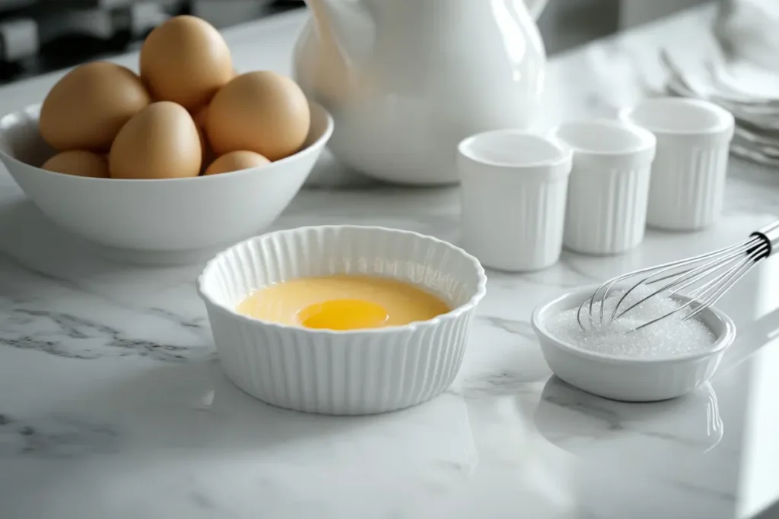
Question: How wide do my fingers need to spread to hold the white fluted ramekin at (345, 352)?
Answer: 4.4 inches.

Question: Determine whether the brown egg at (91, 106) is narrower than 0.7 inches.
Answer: No.

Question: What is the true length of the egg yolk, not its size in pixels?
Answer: 1.6 inches.

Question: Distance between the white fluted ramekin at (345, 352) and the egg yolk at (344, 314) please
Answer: 2.0 inches.

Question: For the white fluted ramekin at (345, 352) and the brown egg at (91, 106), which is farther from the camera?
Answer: The brown egg.

